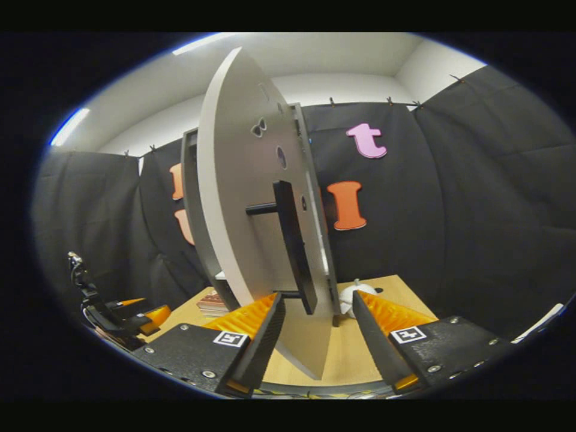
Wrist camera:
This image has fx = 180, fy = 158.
**Which one is less deep in the scene, the spot at pixel (328, 189) or the spot at pixel (387, 326)?**
the spot at pixel (387, 326)

**Give me the range from the camera to the spot at pixel (314, 113). No need to be exact. Spell it out.**
ninety centimetres

**Say which is more distant from the camera: the spot at pixel (190, 252) or the spot at pixel (351, 206).**
the spot at pixel (190, 252)

**What's the straight distance from the spot at pixel (346, 155) over to the spot at pixel (328, 189)? No need to be exact. Spell it out.**
twenty-four centimetres

**Camera-to-spot at pixel (346, 155) range? No need to be exact. Spell it out.**
eighty-eight centimetres

